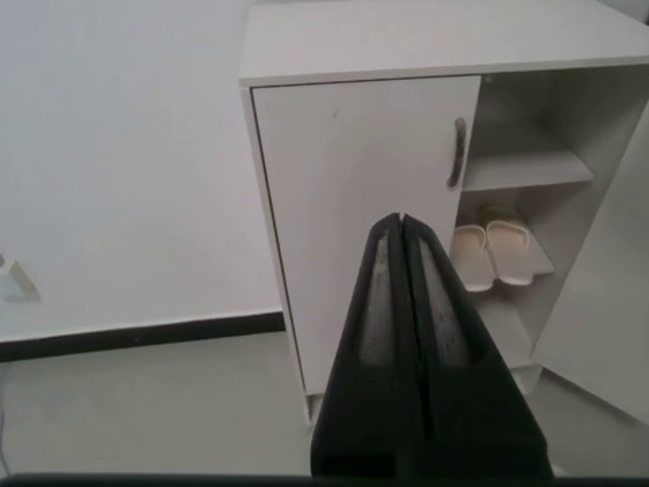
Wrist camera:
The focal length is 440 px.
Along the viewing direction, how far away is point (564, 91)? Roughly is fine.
78 cm

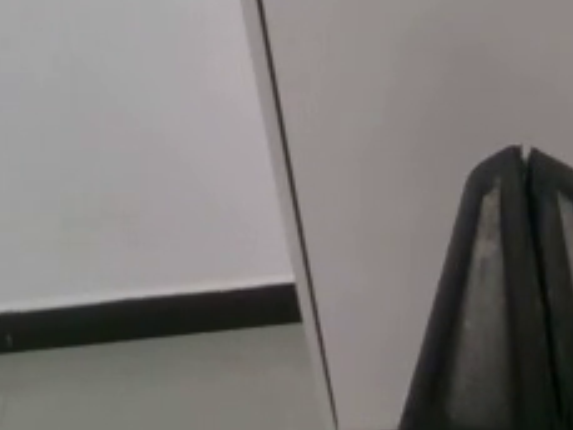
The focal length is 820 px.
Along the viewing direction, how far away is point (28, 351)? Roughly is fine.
122 cm

